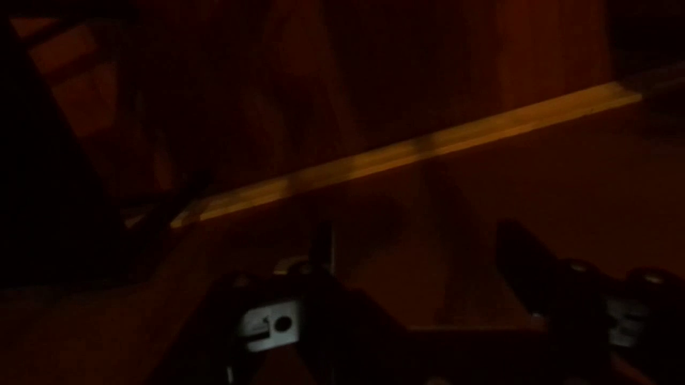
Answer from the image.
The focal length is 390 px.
the surface at (204,356) depth from viewpoint (millimetres)	85
d(the surface at (639,321), the surface at (237,287)) (millimetres)	115
the surface at (284,335) z distance from camera (millimetres)	118
measured depth of the surface at (281,306) (millimetres)	114
the surface at (639,321) z-depth (millimetres)	112
depth to the surface at (260,313) (millimetres)	110
